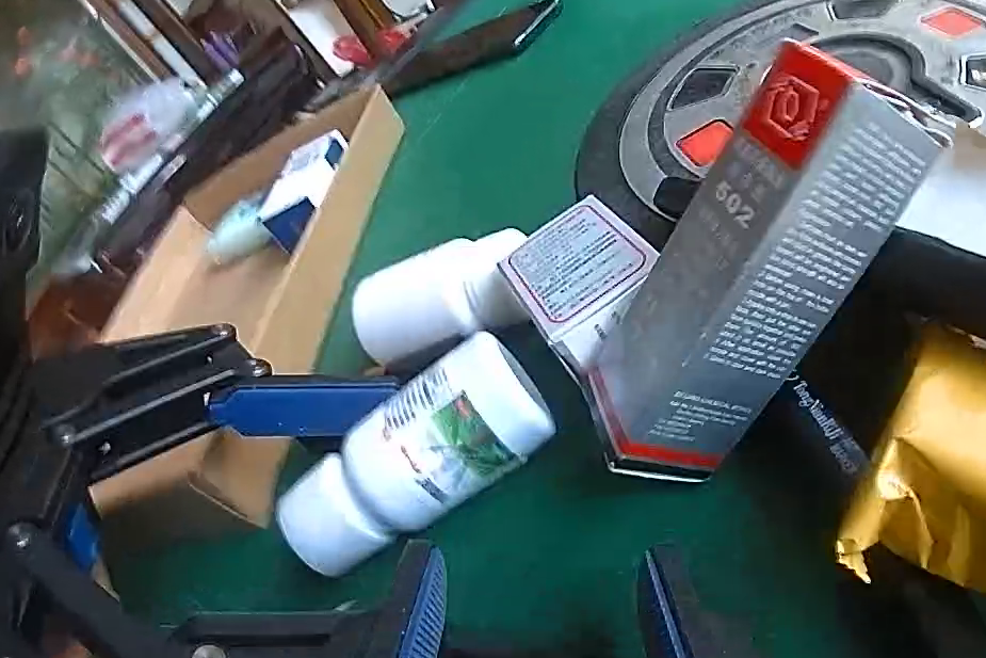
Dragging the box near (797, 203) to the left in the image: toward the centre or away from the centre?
toward the centre
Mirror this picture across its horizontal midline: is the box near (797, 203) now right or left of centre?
right
